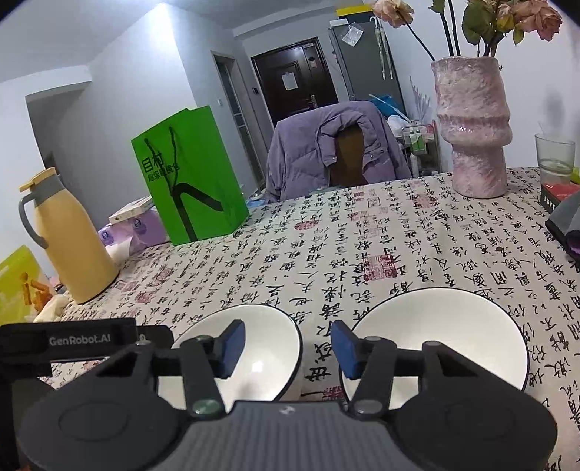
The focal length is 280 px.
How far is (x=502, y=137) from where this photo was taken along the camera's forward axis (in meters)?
0.33

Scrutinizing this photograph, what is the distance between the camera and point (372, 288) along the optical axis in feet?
0.96

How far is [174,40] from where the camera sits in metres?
2.21

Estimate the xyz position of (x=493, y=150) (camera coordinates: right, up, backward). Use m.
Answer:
(0.340, 0.153, -0.355)

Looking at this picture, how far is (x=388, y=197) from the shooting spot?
0.51 meters

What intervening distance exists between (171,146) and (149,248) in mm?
304

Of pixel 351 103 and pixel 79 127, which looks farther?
pixel 79 127

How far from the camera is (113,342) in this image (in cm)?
11.1

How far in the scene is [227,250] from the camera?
1.644 ft

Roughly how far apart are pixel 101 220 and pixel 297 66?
13.144ft

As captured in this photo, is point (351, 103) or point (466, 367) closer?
point (466, 367)

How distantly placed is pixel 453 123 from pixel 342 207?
264 mm

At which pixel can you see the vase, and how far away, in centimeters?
(473, 134), 34.9 centimeters

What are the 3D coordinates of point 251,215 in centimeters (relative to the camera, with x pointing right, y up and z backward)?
(-8.8, 4.6, -63.7)

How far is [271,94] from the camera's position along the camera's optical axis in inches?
174.84

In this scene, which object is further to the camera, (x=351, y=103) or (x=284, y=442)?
(x=351, y=103)

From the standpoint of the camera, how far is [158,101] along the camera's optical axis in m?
2.55

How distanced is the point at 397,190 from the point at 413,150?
1422 mm
